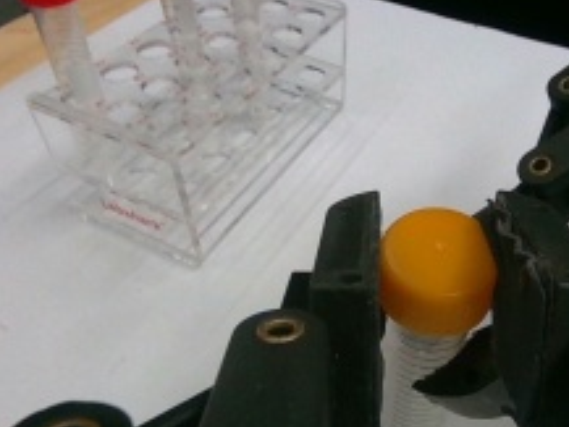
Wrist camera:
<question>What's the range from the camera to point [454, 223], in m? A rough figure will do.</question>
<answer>0.10 m</answer>
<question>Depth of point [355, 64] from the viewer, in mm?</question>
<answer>418 mm</answer>
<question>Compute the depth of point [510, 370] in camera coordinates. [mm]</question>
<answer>83 mm</answer>
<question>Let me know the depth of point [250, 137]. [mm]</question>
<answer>357 mm</answer>
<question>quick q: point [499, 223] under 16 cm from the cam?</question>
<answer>Yes</answer>
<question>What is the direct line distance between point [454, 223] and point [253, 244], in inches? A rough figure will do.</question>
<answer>8 in</answer>
